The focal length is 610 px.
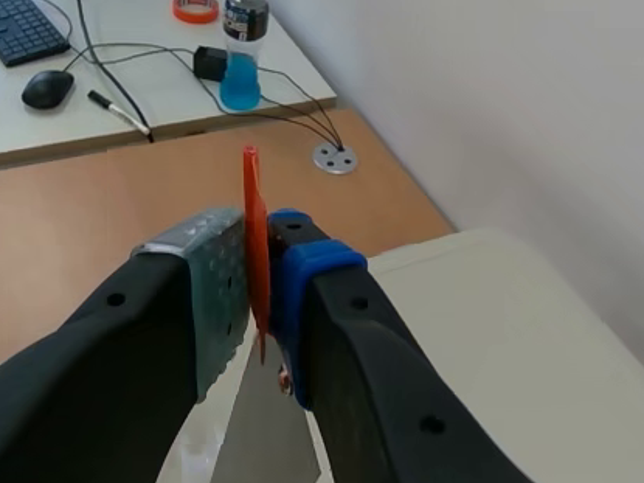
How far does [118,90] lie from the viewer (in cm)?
100.7

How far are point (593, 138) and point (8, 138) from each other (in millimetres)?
801

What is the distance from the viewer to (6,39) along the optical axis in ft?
3.395

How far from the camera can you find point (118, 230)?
2.706 feet

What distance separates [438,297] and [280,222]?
0.449 metres

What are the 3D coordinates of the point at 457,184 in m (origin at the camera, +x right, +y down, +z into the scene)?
(0.195, -0.084, 0.881)

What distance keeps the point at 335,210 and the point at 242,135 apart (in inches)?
8.63

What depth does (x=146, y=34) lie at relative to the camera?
113.6cm

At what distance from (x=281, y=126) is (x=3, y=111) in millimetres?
442

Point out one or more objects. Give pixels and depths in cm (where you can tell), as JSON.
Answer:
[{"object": "bottle", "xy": [244, 44], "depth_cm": 96.3}, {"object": "plate", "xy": [259, 463]}, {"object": "keyboard", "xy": [5, 3], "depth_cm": 110.6}, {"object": "thin orange handle", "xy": [252, 213]}]

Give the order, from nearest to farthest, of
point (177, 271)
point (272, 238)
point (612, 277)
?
1. point (177, 271)
2. point (272, 238)
3. point (612, 277)

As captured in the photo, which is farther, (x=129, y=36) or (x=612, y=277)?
(x=129, y=36)

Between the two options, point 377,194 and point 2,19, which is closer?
point 377,194

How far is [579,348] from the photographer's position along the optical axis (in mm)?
535

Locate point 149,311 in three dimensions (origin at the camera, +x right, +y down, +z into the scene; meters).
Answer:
(-0.025, 0.010, 0.089)

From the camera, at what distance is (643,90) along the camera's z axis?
58.4 centimetres

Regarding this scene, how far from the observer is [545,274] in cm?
58.8

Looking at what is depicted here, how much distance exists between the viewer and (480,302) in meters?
0.555
